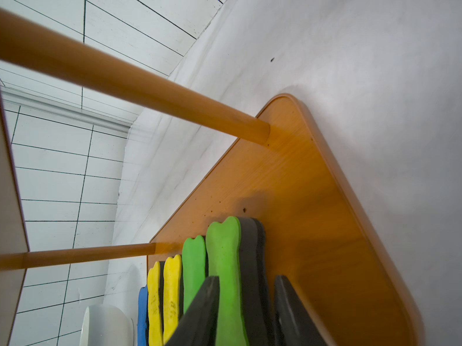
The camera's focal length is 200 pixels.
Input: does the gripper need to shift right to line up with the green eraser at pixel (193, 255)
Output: nope
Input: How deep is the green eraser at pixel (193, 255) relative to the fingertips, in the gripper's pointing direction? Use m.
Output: 0.048 m
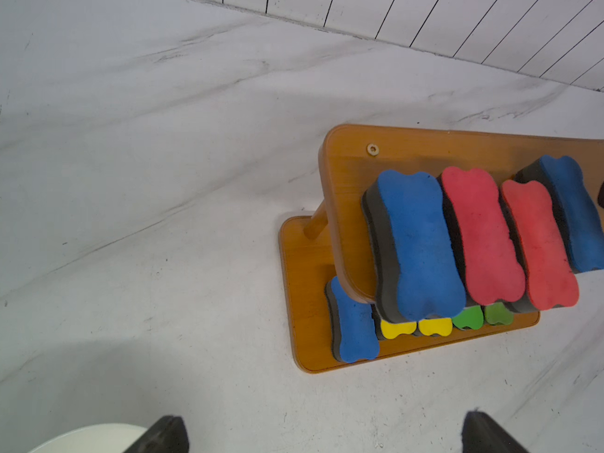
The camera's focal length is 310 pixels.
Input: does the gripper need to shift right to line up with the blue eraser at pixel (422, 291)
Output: yep
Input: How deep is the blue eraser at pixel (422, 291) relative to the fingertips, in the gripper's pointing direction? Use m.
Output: 0.056 m
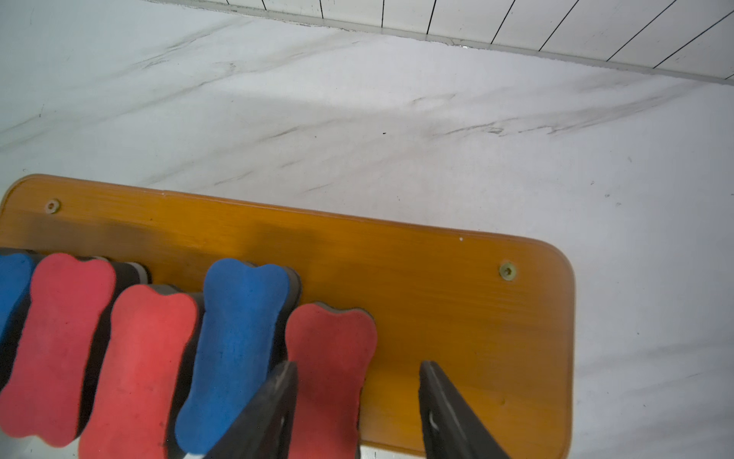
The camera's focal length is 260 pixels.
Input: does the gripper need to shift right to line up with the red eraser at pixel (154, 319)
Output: nope
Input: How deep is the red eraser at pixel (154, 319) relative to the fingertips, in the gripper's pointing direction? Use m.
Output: 0.019 m
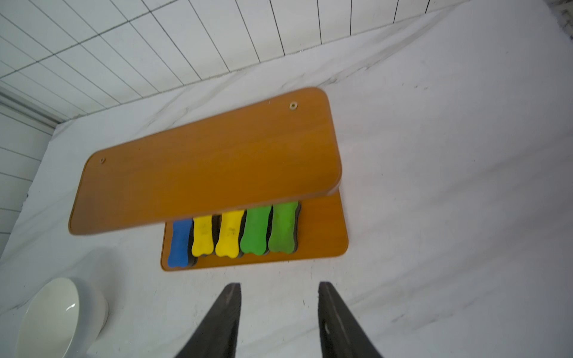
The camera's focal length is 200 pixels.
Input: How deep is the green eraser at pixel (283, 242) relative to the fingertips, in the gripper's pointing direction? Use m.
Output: 0.137 m
